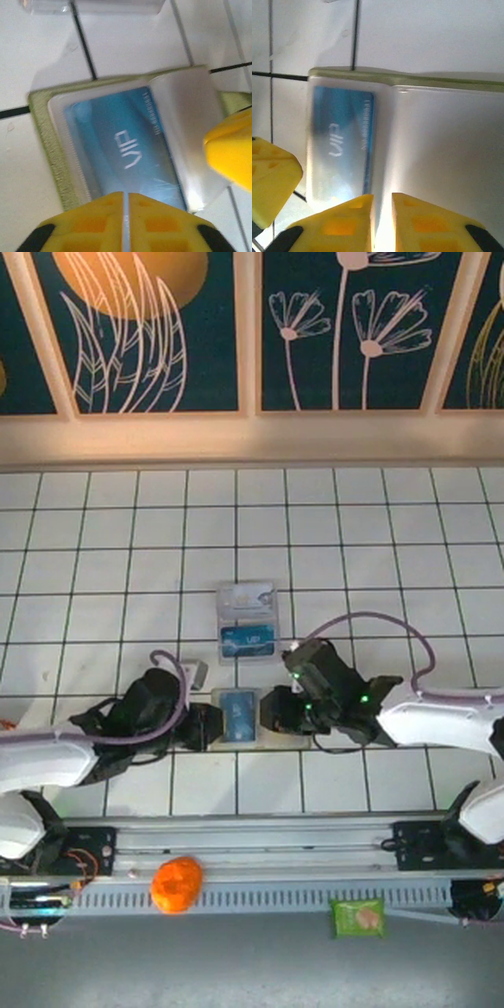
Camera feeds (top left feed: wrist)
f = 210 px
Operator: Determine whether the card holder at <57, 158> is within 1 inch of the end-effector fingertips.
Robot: no
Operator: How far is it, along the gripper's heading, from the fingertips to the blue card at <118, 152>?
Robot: approximately 0.027 metres
